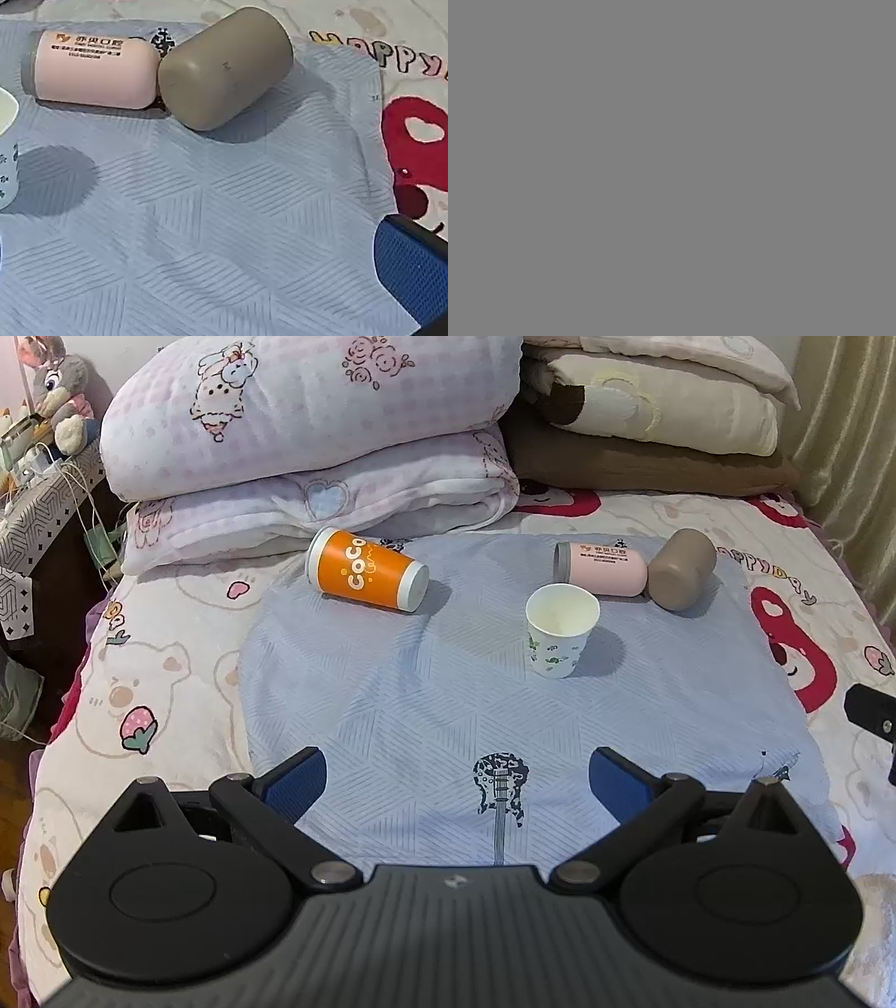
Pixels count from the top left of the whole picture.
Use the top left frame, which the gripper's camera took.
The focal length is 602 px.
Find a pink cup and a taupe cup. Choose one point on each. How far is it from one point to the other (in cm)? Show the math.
Pink cup: at (92, 70), depth ≈ 49.9 cm
Taupe cup: at (226, 68), depth ≈ 48.1 cm
Gap across the image ≈ 11.0 cm
Depth gap = 49.9 - 48.1 = 1.8 cm
Total distance = sqrt(gap across the image^2 + depth gap^2) = sqrt(11.0^2 + 1.8^2) = 11.1 cm
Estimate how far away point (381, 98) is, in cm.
59.2
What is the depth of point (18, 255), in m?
0.41
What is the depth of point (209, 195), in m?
0.47
